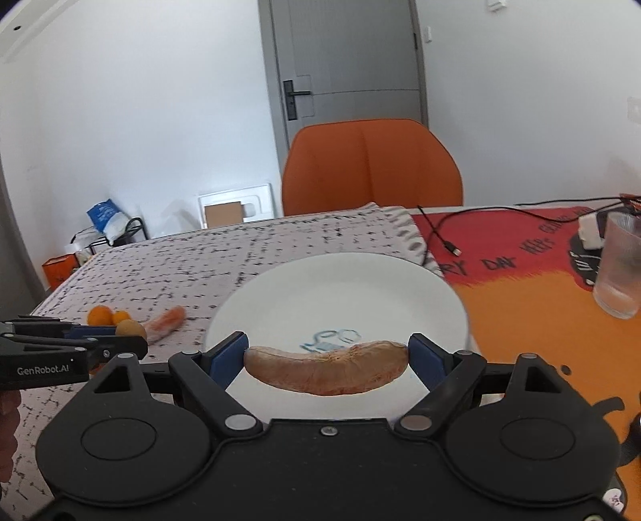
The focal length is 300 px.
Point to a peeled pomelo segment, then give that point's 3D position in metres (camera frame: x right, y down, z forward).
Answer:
(327,370), at (-0.001, 0.044, 0.120)

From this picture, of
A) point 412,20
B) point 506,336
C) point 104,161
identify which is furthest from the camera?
point 104,161

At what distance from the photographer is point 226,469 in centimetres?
4.1

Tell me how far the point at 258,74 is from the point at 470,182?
125.3 cm

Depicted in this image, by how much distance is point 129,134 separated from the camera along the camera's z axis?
4.846 ft

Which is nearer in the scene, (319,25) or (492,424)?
(492,424)

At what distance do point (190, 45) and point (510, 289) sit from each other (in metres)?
1.921

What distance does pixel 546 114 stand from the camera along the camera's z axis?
1.952 ft

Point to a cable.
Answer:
(437, 233)

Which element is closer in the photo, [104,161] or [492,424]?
[492,424]

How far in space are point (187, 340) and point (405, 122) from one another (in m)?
0.772

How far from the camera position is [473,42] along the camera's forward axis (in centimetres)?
82.6

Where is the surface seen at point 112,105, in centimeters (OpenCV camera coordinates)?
(-142.2, -104.3, 136.1)

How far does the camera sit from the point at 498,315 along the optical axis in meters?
0.262

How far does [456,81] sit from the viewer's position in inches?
42.17

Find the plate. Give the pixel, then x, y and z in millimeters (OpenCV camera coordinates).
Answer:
(400,289), at (66, 23, 273)

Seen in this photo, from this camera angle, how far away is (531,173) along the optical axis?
2.457ft

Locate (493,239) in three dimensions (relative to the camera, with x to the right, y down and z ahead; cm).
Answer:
(24.5, -3.7, 39.8)

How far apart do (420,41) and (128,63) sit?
178.7 cm

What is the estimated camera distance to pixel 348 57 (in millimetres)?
1355
